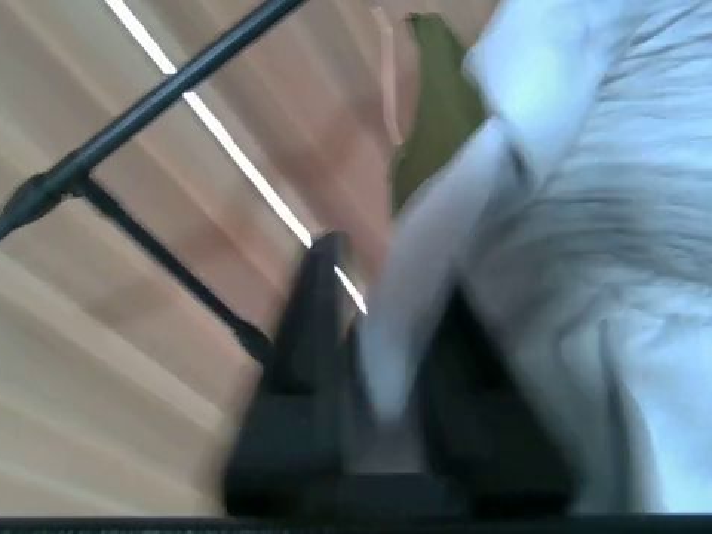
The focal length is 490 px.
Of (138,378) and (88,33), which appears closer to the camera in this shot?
(88,33)

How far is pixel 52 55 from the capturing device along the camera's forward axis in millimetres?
602

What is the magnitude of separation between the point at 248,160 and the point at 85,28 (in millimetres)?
290

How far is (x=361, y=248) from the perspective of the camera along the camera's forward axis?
0.974m

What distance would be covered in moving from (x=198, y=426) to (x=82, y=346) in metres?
0.340

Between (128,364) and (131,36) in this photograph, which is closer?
(131,36)

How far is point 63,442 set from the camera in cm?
96.6

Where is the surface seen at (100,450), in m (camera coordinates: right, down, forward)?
(-0.561, 0.402, 1.012)

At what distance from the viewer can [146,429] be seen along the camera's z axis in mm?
1022

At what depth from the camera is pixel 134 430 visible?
3.318ft

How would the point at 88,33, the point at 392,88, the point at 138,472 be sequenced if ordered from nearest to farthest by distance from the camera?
the point at 88,33 < the point at 392,88 < the point at 138,472

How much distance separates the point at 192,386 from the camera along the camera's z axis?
3.317 feet

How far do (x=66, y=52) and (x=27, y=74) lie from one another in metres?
0.057

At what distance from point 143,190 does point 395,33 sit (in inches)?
18.68

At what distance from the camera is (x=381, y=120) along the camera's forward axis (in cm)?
84.4

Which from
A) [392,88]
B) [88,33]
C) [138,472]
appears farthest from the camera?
[138,472]

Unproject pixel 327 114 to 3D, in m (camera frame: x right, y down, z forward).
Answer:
(-0.050, -0.254, 0.801)

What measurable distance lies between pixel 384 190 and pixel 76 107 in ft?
1.740

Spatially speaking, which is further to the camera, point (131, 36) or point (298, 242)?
point (298, 242)

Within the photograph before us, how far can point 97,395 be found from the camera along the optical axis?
93.0 cm

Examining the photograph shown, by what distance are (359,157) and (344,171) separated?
3.6 centimetres

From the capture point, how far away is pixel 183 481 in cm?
115.7

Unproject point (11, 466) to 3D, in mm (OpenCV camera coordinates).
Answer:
(-722, 419, 952)
